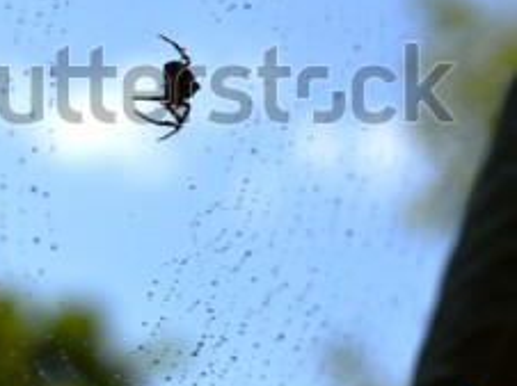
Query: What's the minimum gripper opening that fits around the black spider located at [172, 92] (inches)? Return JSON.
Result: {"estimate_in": 0.5}
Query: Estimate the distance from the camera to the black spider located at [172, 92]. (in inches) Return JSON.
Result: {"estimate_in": 21.0}
